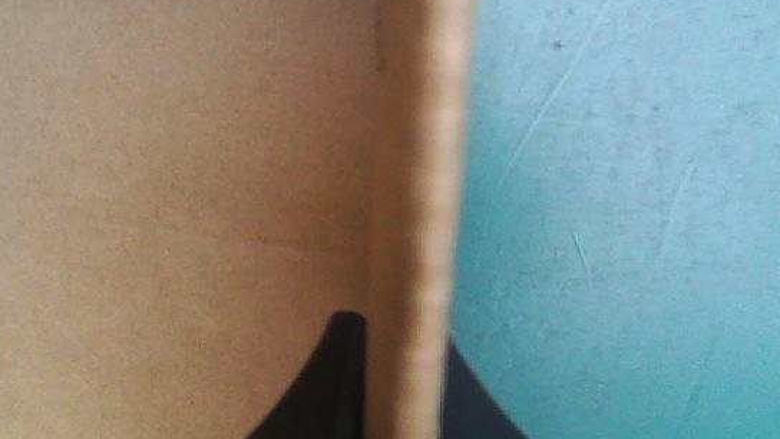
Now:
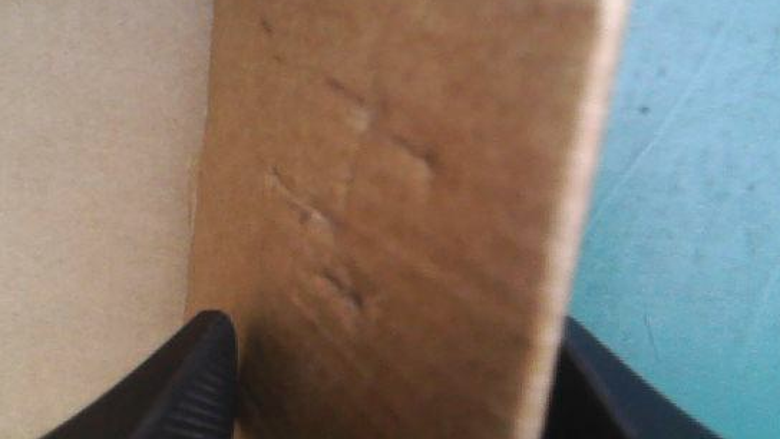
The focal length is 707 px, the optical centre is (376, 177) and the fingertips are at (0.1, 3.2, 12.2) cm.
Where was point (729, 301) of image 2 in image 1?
[643, 212]
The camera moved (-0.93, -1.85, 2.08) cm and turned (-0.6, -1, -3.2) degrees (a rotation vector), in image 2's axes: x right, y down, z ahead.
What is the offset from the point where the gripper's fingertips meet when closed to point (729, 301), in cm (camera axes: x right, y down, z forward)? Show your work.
In image 1: (643, 212)
Lens distortion: small
Without the rotation = (643, 212) rotated by (0.6, 1, 3.2) degrees = (655, 220)
Shift in y = 220 - 301 = -81 px
Pixels from centre = 220 - 177 = 43 px
Depth = (focal length × move down - pixels from centre × move ahead) / shift = (707 × (-1.85) - 43 × 2.08) / (-81) = (-1307.95 - 89.44) / (-81) = -1397.39 / (-81) = 17.3 cm
Right of the camera = (x - centre x) × depth / focal length = (729 - 376) × 17.3 / 707 = 8.6 cm
Down from the camera = (y - centre y) × depth / focal length = (301 - 177) × 17.3 / 707 = 3.0 cm
Offset = (right, down, depth) - fingertips = (8.6, 3.0, 17.3) - (0.1, 3.2, 12.2) = (8.5, -0.2, 5.1) cm
Between the fingers? no
